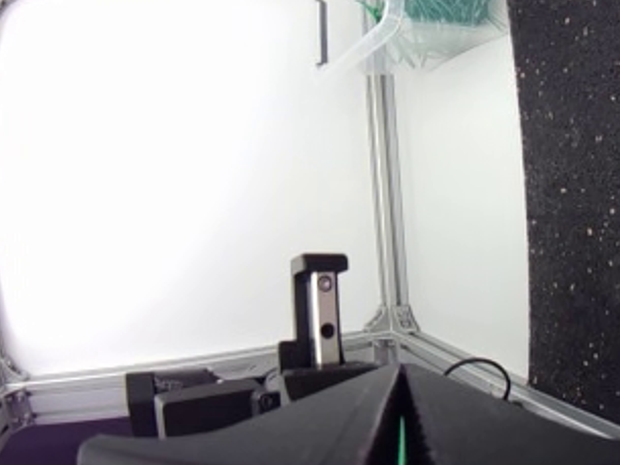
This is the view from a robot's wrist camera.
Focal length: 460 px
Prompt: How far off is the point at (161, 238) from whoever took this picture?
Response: approximately 75.0 cm

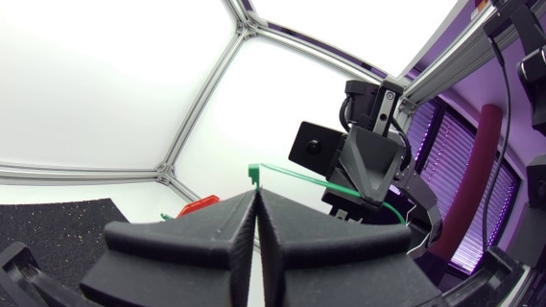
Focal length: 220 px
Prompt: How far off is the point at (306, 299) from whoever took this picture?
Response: approximately 3.8 cm

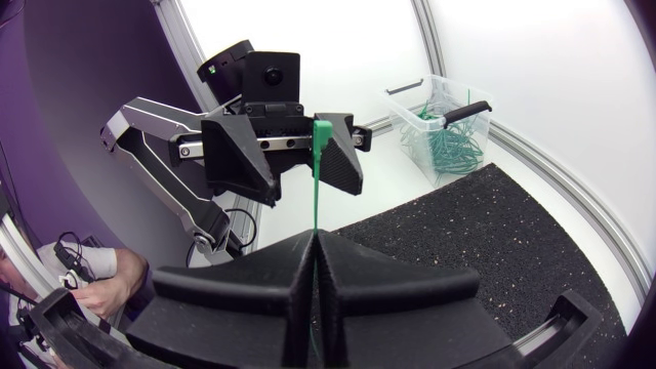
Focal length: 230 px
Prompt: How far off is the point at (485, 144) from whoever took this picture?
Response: approximately 40.1 cm

